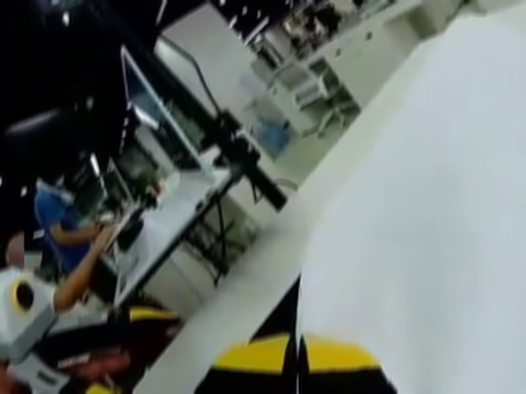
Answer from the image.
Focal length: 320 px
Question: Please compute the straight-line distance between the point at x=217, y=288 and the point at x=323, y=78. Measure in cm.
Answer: Looks like 280.6 cm.

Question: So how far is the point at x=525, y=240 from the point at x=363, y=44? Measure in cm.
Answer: The distance is about 250.3 cm.

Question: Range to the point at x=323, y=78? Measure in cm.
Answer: Approximately 291.1 cm.

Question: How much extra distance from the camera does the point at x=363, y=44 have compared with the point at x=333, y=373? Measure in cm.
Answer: The gap is 218.2 cm.

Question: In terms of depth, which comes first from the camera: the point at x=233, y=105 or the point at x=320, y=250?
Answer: The closer one is the point at x=320, y=250.

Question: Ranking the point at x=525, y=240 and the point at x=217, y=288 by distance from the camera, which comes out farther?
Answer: The point at x=217, y=288 is farther.

